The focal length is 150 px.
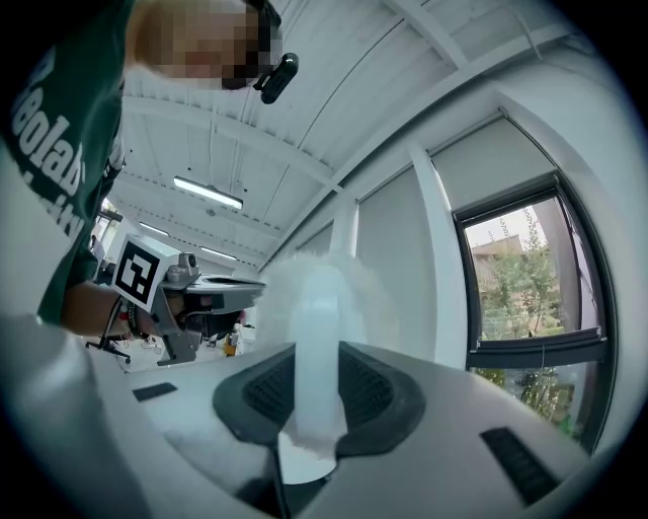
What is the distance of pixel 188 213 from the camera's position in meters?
2.819

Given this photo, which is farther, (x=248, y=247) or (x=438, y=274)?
(x=248, y=247)

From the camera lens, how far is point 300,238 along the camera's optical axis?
2.736 m

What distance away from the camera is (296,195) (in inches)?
83.65

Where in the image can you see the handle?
[316,356]

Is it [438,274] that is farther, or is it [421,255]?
[421,255]

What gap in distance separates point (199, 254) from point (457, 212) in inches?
262.48

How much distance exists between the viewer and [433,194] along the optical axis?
2.215ft

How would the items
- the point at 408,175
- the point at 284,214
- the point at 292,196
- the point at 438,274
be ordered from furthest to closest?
the point at 284,214 > the point at 292,196 > the point at 408,175 > the point at 438,274

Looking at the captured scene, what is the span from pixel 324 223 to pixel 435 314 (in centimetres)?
177.3

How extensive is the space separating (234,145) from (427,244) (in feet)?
7.220

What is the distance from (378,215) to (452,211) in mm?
645

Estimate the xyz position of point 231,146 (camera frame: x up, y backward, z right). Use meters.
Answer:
(1.412, -1.411, -1.104)

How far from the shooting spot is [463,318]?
478 millimetres

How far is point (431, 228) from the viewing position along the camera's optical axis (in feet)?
2.114

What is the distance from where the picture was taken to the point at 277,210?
2.495 m

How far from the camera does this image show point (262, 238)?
3585mm

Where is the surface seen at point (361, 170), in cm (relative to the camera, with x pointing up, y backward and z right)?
(98.3, -144.5, 40.4)
